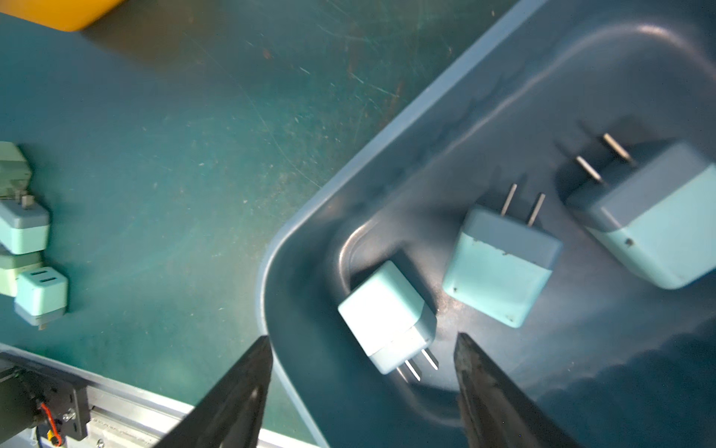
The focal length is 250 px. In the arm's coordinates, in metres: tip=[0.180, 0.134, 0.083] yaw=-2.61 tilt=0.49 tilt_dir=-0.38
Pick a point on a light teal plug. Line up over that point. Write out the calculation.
Light teal plug: at (391, 321)
Spot straight below the gripper: (394, 302)
Gap right in the picture ≈ -0.001 m
Gap up in the picture ≈ -0.011 m
Picture right, in the arm's axes = (cos(yaw), sin(yaw)) = (cos(-2.61), sin(-2.61)) = (-0.862, -0.507)
Picture up, in the arm's axes = (-sin(yaw), cos(yaw)) = (0.507, -0.862)
Move = gap right × picture right + gap up × picture up = -0.001 × (-0.862, -0.507) + (-0.011) × (0.507, -0.862) = (-0.005, 0.010) m
Goal = tip + move = (0.180, 0.134) + (-0.005, 0.010) = (0.175, 0.144) m
Distance to move = √((-0.005)² + 0.010²) = 0.011 m
Lined up already (within 0.02 m)? 0.011 < 0.02, so yes
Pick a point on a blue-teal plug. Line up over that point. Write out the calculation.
Blue-teal plug: at (645, 206)
Spot straight below the gripper: (394, 302)
Gap right in the picture ≈ 0.104 m
Gap up in the picture ≈ 0.053 m
Picture right, in the arm's axes = (cos(yaw), sin(yaw)) = (cos(-2.61), sin(-2.61)) = (-0.862, -0.507)
Picture up, in the arm's axes = (-sin(yaw), cos(yaw)) = (0.507, -0.862)
Move = gap right × picture right + gap up × picture up = 0.104 × (-0.862, -0.507) + 0.053 × (0.507, -0.862) = (-0.063, -0.098) m
Goal = tip + move = (0.180, 0.134) + (-0.063, -0.098) = (0.117, 0.036) m
Distance to move = √((-0.063)² + (-0.098)²) = 0.117 m
Lined up already (within 0.02 m)? 0.117 ≥ 0.02, so no
